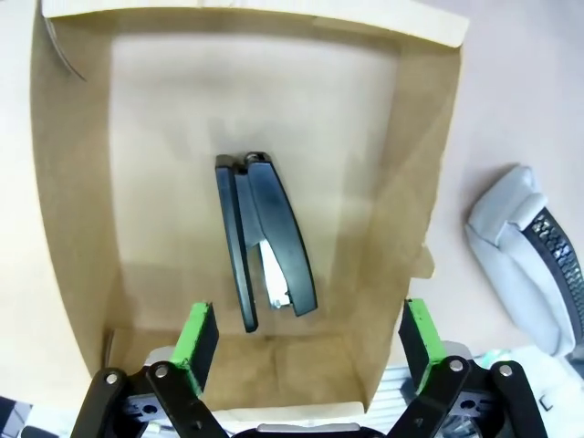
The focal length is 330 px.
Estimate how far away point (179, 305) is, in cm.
24.5
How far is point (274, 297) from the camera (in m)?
0.238
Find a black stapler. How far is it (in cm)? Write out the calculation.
Pixel: (258, 216)
Endpoints: (228, 245), (299, 230)
Size in pixels = sqrt((299 - 228)^2 + (245 - 230)^2) = 73 px
Physical size: about 4.5 cm
Depth = focal length * physical size / size in pixels = 330 * 4.5 / 73 = 20.3 cm
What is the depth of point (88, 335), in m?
0.167
